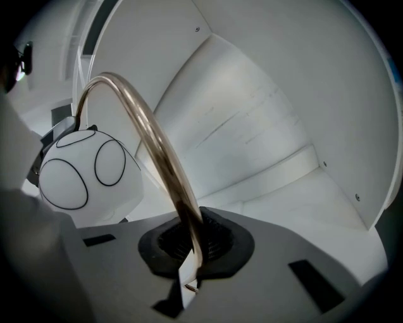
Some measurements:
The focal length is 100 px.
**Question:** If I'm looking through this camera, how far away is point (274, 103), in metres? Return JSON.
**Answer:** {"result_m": 0.193}

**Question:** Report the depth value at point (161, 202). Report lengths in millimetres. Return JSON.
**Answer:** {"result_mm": 520}

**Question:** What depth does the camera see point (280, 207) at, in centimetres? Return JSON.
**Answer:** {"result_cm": 21.0}

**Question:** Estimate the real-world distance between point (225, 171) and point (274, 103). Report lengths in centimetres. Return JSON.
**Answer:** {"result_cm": 26.4}

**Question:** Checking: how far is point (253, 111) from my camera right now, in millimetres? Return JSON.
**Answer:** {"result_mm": 226}

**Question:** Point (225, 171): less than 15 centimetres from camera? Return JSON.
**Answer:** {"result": false}

